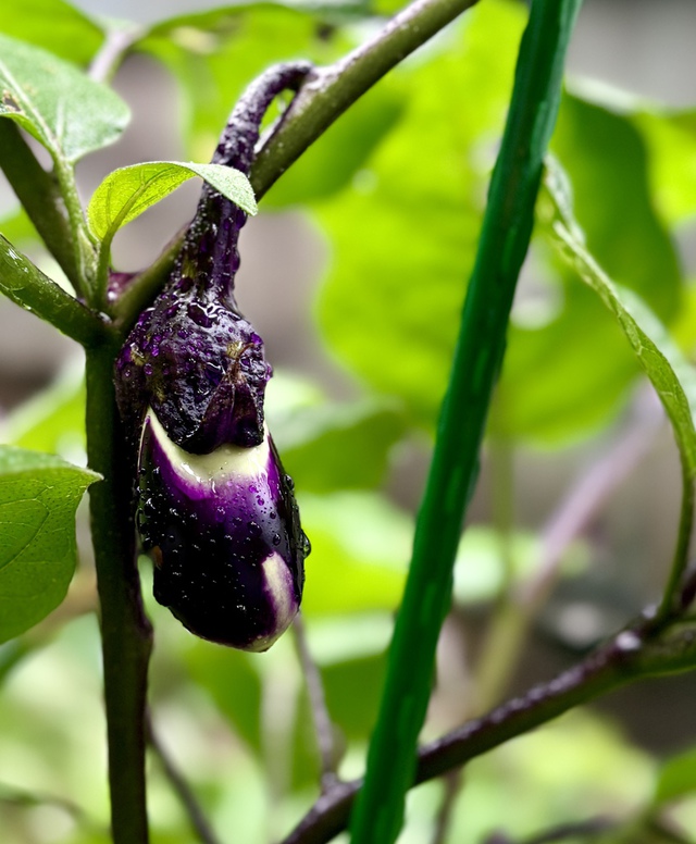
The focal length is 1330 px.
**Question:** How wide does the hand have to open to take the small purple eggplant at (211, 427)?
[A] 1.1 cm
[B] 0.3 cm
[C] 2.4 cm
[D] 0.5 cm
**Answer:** [C] 2.4 cm

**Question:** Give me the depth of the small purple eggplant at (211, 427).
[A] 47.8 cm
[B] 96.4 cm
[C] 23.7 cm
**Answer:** [C] 23.7 cm

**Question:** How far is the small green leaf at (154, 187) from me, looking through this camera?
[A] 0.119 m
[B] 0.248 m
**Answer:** [B] 0.248 m

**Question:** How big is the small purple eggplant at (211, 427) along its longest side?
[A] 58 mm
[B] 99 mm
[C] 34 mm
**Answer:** [B] 99 mm

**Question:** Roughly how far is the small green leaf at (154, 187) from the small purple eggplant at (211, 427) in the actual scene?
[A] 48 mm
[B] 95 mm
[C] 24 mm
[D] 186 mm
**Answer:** [A] 48 mm

